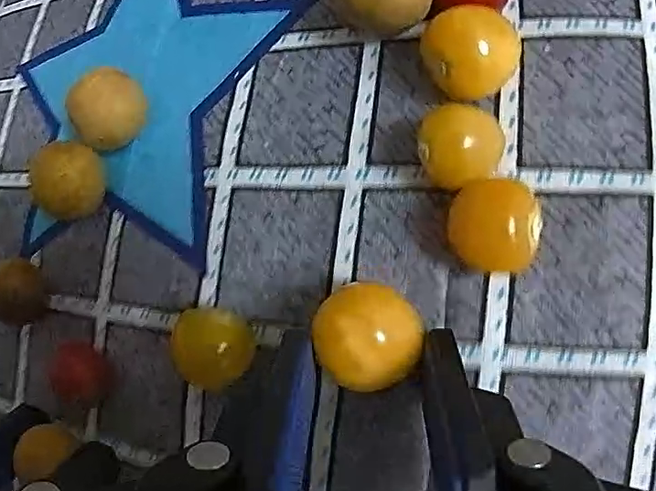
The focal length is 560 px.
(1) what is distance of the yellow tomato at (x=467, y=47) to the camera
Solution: about 125 millimetres
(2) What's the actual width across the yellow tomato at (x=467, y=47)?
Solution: about 23 millimetres
